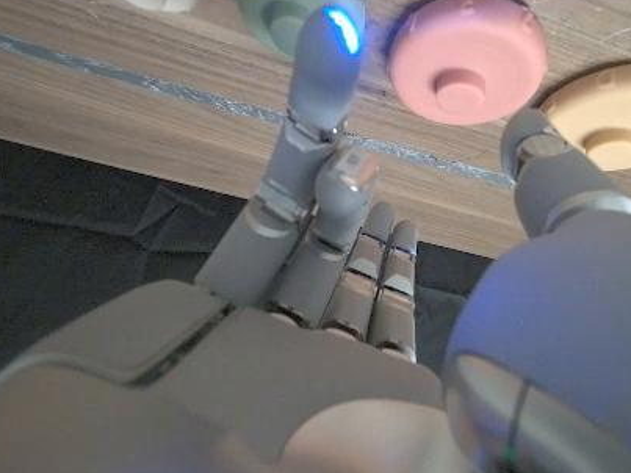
Prompt: Give the depth of the spot at x=473, y=232 relative to the camera. No need to be exact.
Response: Approx. 0.46 meters

Prompt: Please determine how far apart the spot at x=21, y=41 and the spot at x=473, y=232 are. No need to be exact.
Response: Approx. 0.48 meters

Prompt: Can you estimate how far the spot at x=52, y=249 is from the spot at x=537, y=64? No need to be exact.
Response: Approx. 0.62 meters

